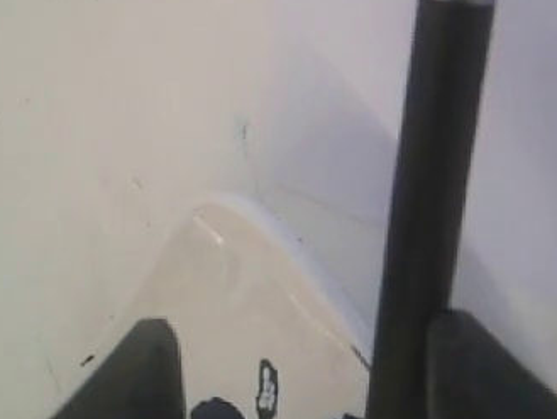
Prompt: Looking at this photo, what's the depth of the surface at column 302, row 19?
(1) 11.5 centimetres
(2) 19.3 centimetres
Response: 2

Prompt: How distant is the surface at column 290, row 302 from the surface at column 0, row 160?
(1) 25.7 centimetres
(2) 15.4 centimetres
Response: 1

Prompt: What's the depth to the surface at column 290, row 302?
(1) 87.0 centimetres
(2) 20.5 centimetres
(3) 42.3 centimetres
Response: 2

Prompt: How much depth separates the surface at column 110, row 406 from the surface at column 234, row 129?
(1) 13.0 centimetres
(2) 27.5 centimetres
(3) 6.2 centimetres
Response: 1

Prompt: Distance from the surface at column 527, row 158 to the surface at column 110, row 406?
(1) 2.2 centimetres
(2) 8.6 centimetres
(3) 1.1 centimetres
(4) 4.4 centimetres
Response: 2

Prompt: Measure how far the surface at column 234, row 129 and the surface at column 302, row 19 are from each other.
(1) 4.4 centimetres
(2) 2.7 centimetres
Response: 1

